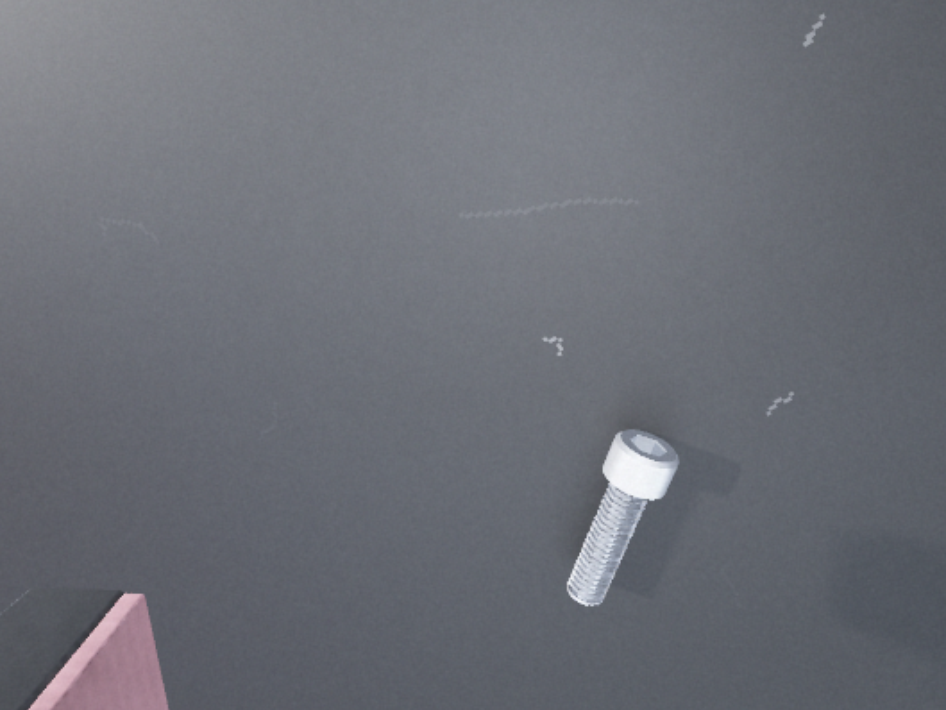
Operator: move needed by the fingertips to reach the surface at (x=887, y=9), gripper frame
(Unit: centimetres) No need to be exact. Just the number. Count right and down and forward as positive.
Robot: (5, -6, 7)
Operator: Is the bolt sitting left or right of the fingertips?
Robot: right
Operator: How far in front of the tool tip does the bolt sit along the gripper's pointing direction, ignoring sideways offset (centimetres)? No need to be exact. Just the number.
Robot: 6
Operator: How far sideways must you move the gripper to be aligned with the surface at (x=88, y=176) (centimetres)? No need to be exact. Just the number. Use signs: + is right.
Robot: -8
